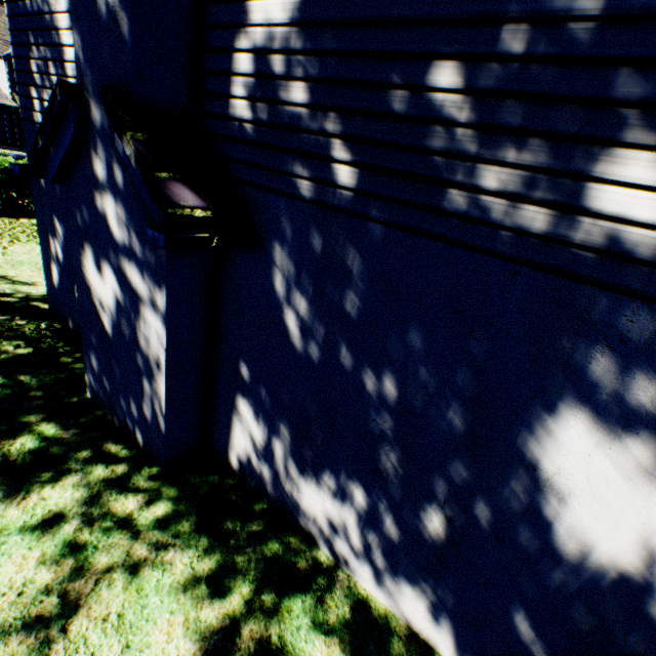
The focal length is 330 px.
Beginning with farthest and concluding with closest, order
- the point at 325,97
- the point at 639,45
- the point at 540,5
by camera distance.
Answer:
the point at 325,97, the point at 540,5, the point at 639,45

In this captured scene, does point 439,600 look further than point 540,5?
Yes

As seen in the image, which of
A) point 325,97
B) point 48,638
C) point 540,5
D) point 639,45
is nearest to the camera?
point 639,45

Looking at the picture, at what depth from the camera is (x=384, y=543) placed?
124 inches

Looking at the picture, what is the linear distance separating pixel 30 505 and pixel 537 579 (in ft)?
15.7

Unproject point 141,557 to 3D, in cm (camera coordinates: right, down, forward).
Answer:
(-185, 227, 326)

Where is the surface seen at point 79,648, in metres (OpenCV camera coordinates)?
(-1.97, 2.54, 2.60)

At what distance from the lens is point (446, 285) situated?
2264mm

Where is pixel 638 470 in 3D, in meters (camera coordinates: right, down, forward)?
(1.80, 0.83, 1.91)

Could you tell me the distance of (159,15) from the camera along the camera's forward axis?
266cm

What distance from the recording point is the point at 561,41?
5.47 ft

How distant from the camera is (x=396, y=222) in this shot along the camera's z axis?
2357 mm

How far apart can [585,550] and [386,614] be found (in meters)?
2.09

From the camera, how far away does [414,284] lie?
7.83 feet

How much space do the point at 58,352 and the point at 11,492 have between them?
2.84 metres

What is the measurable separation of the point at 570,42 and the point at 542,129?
0.38 metres

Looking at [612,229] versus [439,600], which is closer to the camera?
[612,229]

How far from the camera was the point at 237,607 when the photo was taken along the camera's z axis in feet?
10.0

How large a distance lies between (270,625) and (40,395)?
4478 mm

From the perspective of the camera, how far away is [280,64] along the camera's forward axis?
2576 mm

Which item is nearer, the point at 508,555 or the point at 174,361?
the point at 508,555

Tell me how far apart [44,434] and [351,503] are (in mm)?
4050

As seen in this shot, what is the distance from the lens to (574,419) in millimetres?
2023
